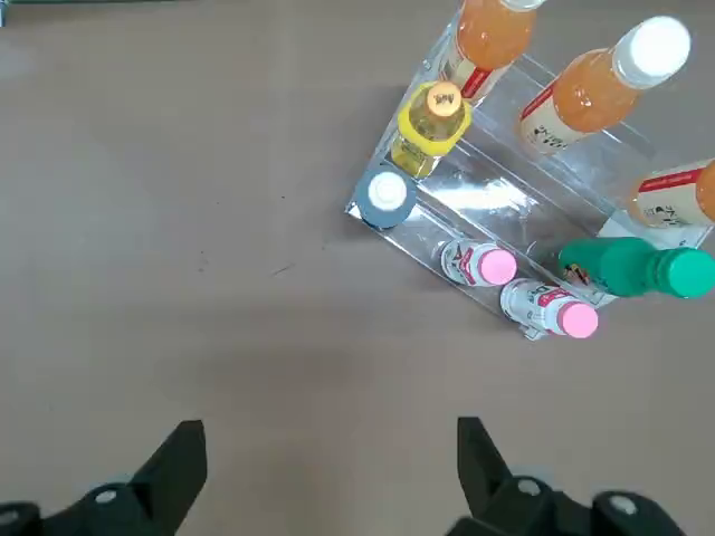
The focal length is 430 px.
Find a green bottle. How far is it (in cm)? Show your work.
Position in the image: (623, 267)
Edge pixels: (636, 295), (637, 238)
Apparent span = sqrt((637 - 636)^2 + (295 - 238)^2) = 57 px
True span ≈ 5.8 cm
Depth = focal length * true span / apparent span = 430 * 5.8 / 57 = 43.8 cm
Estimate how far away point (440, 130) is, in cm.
38.0
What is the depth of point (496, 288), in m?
0.67
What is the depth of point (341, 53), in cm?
65.4
